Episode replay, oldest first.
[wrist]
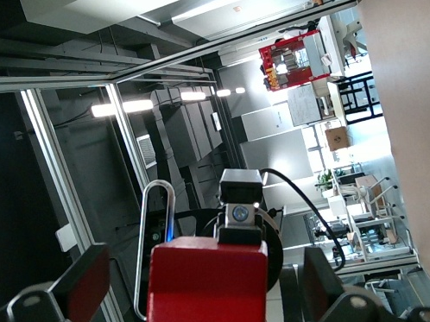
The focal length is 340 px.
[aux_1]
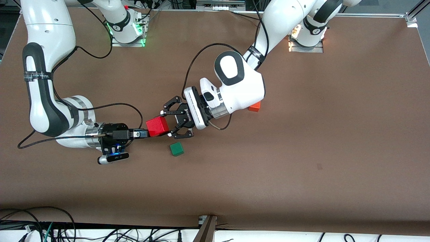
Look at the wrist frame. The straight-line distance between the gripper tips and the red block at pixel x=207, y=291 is two centimetres.
